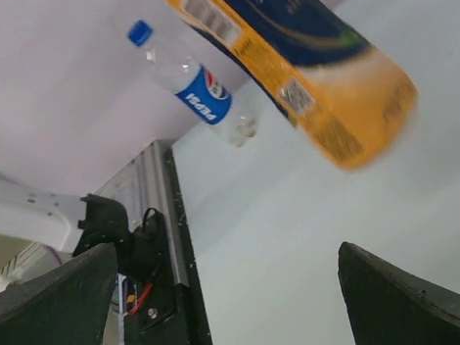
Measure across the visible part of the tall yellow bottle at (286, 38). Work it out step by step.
Physical size ≈ 5.7 cm
Edges: (251, 76), (321, 3)
Size in pixels = sqrt((321 - 251)^2 + (76 - 3)^2) = 101 px
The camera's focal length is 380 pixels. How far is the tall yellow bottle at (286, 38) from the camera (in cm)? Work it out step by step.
Distance from the camera = focal length * physical size / size in pixels = 380 * 5.7 / 101 = 21.4 cm
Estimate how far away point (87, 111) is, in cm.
74.3
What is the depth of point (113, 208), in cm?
53.8
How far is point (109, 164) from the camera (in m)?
0.84
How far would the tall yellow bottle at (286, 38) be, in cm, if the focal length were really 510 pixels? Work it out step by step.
Distance from the camera = focal length * physical size / size in pixels = 510 * 5.7 / 101 = 28.8 cm
